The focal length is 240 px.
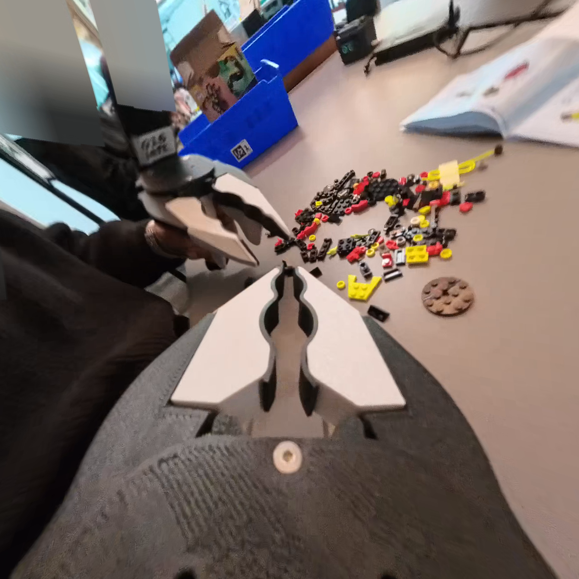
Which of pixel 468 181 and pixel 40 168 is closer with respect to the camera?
pixel 468 181

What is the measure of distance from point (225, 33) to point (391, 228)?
23.54 inches

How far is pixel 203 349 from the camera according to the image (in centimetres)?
7.9

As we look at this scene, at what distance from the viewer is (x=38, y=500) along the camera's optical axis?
159 mm

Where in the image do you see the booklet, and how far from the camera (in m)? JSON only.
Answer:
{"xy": [513, 103], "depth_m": 0.225}

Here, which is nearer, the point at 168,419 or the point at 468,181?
the point at 168,419

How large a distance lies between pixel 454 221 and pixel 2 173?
2.070 meters

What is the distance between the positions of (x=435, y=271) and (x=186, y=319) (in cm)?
31.1

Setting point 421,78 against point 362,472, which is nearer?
point 362,472

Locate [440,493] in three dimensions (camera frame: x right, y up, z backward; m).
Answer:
(0.028, -0.038, -0.045)

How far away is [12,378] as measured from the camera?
7.28 inches

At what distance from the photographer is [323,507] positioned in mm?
43

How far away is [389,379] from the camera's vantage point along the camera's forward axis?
7.0 cm

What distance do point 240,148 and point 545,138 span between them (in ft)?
1.602

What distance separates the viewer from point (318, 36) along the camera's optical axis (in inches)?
26.23

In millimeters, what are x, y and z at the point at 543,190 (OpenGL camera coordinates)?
(196, 76, -188)

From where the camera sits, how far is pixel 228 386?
0.222 feet

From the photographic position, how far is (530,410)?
0.129 metres
